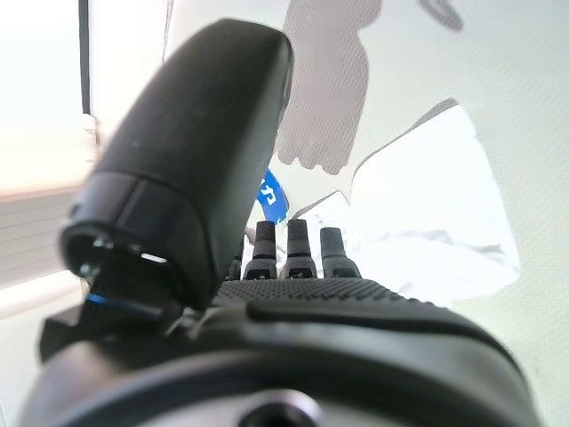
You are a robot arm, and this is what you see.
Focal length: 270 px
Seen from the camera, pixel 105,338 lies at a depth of 2 in.
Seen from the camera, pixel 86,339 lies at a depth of 2 in.
